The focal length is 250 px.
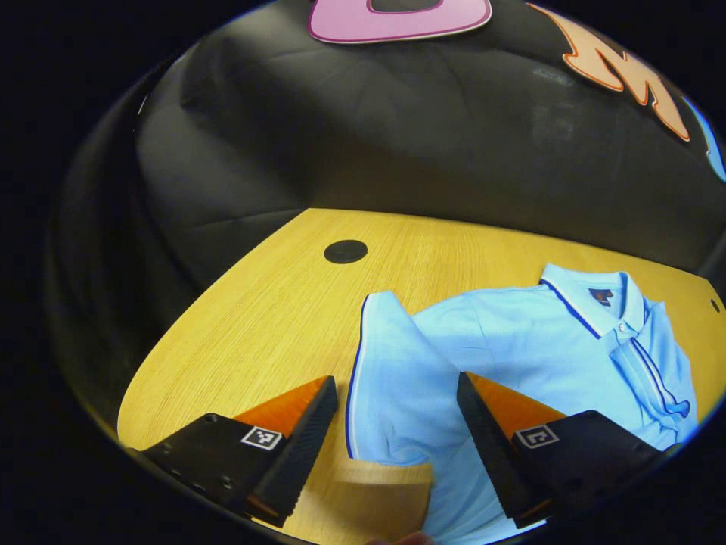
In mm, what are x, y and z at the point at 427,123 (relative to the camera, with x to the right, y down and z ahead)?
(75, -223, 253)

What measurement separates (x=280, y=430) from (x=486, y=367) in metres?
0.141

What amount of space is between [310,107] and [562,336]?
444mm

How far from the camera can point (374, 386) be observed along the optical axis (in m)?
0.137

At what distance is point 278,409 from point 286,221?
383mm

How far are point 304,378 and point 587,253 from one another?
1.368ft

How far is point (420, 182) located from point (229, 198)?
0.358 meters

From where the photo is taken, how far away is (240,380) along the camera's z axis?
14.5 centimetres

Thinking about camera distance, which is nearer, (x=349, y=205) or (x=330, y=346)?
(x=330, y=346)

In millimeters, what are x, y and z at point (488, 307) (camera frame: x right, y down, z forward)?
(108, 35, 186)

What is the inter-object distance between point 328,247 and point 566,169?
349 millimetres

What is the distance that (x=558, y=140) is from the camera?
19.4 centimetres

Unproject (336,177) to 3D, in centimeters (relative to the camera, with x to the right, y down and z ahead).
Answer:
(-4.6, -16.5, 34.7)

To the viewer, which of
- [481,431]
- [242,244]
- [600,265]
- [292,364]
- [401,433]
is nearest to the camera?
[481,431]

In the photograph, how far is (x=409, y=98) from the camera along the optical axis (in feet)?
0.767

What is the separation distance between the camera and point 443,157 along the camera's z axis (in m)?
0.277

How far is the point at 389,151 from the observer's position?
0.296m

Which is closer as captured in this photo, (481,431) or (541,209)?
(481,431)

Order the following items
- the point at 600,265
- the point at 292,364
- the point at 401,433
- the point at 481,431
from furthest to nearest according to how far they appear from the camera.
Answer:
the point at 600,265
the point at 292,364
the point at 401,433
the point at 481,431

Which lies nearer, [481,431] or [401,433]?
[481,431]

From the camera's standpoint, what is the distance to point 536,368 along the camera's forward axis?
0.438ft

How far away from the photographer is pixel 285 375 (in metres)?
0.150

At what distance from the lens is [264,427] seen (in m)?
0.078
